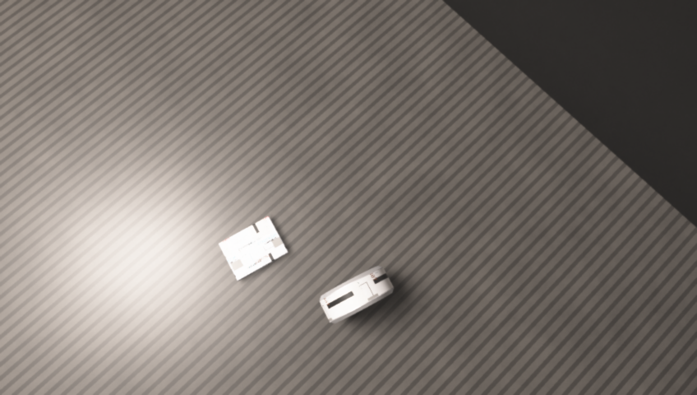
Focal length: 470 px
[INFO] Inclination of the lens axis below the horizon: 77°
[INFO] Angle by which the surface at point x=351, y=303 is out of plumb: 75°
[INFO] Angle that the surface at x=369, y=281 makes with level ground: 25°
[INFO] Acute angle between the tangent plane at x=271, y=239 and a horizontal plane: 0°
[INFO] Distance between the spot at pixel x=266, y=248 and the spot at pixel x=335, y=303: 0.131 m
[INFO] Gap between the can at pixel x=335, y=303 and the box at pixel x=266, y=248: 0.074 m
